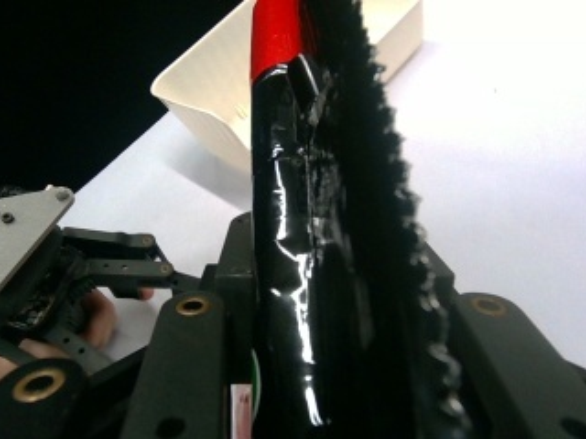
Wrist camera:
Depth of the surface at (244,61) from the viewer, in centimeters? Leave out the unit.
40.6
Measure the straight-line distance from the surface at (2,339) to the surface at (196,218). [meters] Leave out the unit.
0.190
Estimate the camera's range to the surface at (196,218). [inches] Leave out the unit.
14.3
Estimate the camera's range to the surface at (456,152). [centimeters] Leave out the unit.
29.4
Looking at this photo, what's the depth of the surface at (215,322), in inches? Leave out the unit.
2.7
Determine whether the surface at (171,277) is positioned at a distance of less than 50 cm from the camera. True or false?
True
